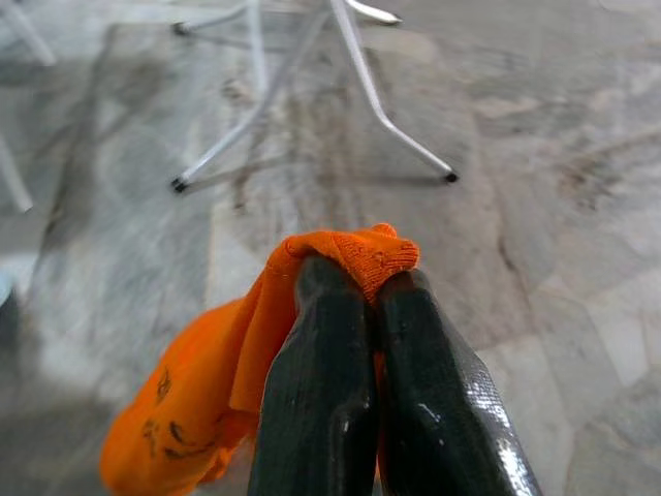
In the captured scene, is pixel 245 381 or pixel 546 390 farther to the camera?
pixel 546 390

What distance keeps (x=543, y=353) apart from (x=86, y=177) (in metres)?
0.976

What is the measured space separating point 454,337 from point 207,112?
993 millimetres

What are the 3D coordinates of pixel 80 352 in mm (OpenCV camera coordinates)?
(-432, 179, 710)

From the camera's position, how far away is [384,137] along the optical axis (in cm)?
96.3

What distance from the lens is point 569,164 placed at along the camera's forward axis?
0.989 metres

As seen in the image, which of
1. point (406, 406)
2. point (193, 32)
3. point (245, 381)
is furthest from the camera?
point (193, 32)

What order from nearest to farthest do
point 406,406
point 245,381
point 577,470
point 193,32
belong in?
point 406,406
point 245,381
point 577,470
point 193,32

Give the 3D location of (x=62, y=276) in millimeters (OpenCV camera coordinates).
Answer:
(-500, 53, 768)

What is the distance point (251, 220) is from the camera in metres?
0.847

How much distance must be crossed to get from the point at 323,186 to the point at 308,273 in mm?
825

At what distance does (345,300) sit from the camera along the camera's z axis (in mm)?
69

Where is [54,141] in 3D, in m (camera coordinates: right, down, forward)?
(-0.593, -0.227, 0.885)

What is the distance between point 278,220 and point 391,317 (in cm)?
79.6

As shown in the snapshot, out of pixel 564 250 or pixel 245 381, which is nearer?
pixel 245 381

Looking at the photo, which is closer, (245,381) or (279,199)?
(245,381)

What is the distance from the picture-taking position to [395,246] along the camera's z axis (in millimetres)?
82

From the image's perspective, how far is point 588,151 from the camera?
101.5 centimetres

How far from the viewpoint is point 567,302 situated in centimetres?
84.0

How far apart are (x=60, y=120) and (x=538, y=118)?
3.680 ft

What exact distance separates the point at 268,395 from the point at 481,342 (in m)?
0.797

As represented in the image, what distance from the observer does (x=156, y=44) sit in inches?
40.67

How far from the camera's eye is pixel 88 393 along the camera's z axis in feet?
2.242
